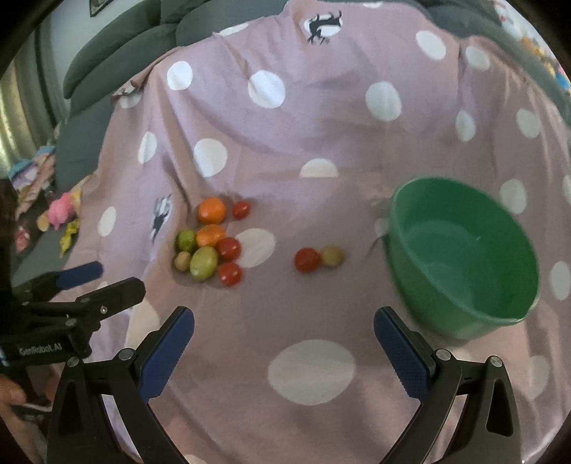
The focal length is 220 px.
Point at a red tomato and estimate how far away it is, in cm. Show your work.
Position in the image: (308, 260)
Opposite edges: (293, 260), (320, 260)
Span in the image = 320 - 293 = 27 px
Actual span: about 3.0 cm
Depth = focal length * actual span / span in the image = 220 * 3.0 / 27 = 24.4 cm
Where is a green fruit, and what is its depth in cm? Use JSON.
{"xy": [205, 260], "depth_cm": 25.4}
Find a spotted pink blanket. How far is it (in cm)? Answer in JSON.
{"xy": [306, 111], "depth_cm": 31.6}
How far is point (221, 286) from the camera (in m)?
0.250
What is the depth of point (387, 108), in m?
0.291
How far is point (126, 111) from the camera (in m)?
0.356
